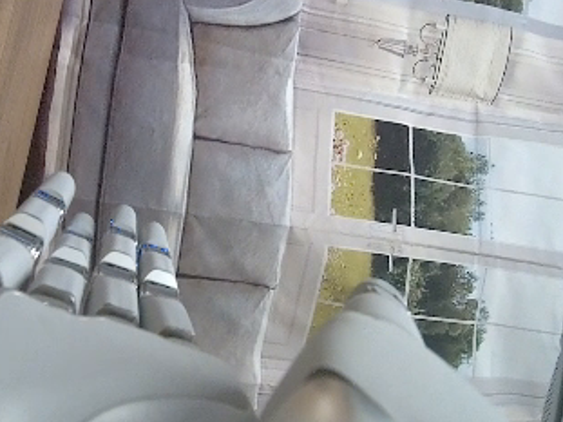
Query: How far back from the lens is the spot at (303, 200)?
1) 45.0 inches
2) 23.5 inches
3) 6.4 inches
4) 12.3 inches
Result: 2) 23.5 inches
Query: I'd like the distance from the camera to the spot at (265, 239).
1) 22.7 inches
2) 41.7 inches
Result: 1) 22.7 inches
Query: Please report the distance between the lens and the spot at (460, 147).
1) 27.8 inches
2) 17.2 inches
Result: 1) 27.8 inches
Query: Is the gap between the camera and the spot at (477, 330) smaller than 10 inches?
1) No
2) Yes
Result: 1) No
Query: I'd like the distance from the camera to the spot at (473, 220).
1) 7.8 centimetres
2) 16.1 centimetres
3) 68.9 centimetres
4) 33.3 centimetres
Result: 3) 68.9 centimetres
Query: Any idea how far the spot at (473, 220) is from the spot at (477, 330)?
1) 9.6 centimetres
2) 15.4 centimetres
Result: 2) 15.4 centimetres
